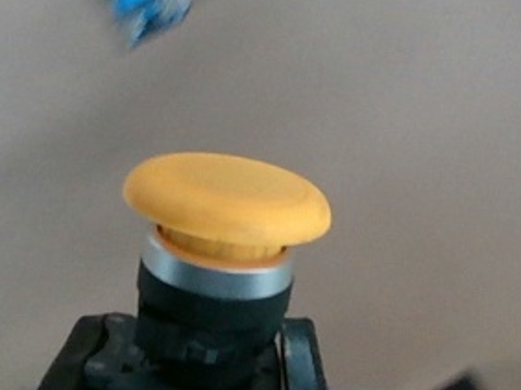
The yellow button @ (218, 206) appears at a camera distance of 12.8 centimeters.
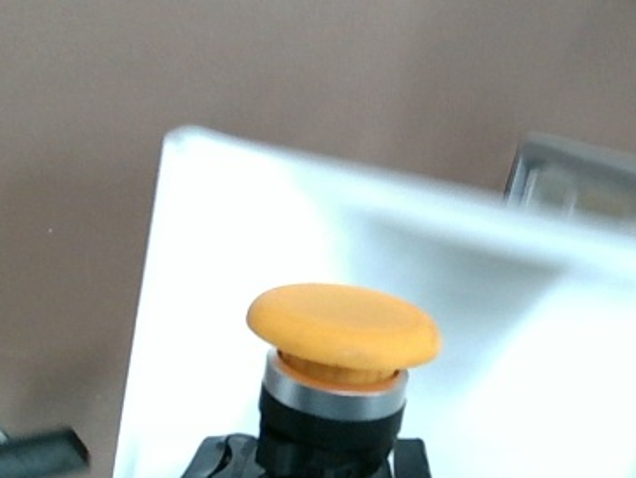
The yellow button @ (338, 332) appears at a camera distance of 12.8 centimeters.
